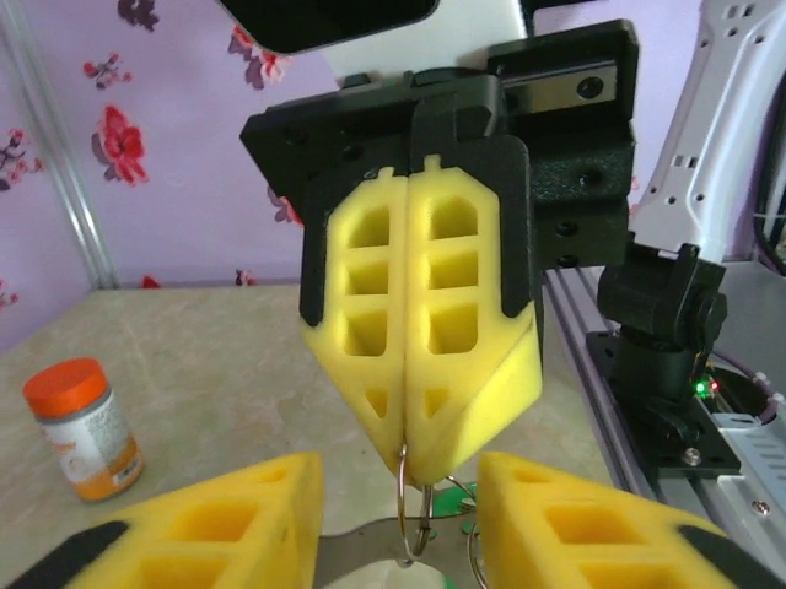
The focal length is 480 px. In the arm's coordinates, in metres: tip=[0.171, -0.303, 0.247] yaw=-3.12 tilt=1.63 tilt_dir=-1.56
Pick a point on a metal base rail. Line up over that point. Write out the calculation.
Metal base rail: pixel (592, 383)
Where the gripper would land: (398, 444)
Offset right in the picture ≈ 0.165 m
Offset up in the picture ≈ 0.315 m
Picture right, in the arm's axes = (cos(yaw), sin(yaw)) = (cos(-3.12), sin(-3.12)) = (-1.000, -0.022)
Picture up, in the arm's axes = (-sin(yaw), cos(yaw)) = (0.022, -1.000)
Move = offset right × picture right + offset up × picture up = 0.165 × (-1.000, -0.022) + 0.315 × (0.022, -1.000) = (-0.158, -0.319) m
Goal = tip + move = (0.171, -0.303) + (-0.158, -0.319) = (0.013, -0.622) m
Distance to move = √((-0.158)² + (-0.319)²) = 0.356 m
Lined up already (within 0.02 m)? 0.356 ≥ 0.02, so no
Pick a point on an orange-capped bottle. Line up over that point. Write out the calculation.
Orange-capped bottle: pixel (84, 427)
Where the gripper would land: (398, 444)
Offset right in the picture ≈ -0.253 m
Offset up in the picture ≈ 0.204 m
Picture right, in the arm's axes = (cos(yaw), sin(yaw)) = (cos(-3.12), sin(-3.12)) = (-1.000, -0.022)
Picture up, in the arm's axes = (-sin(yaw), cos(yaw)) = (0.022, -1.000)
Move = offset right × picture right + offset up × picture up = -0.253 × (-1.000, -0.022) + 0.204 × (0.022, -1.000) = (0.257, -0.198) m
Goal = tip + move = (0.171, -0.303) + (0.257, -0.198) = (0.428, -0.501) m
Distance to move = √(0.257² + (-0.198)²) = 0.324 m
Lined up already (within 0.02 m)? 0.324 ≥ 0.02, so no
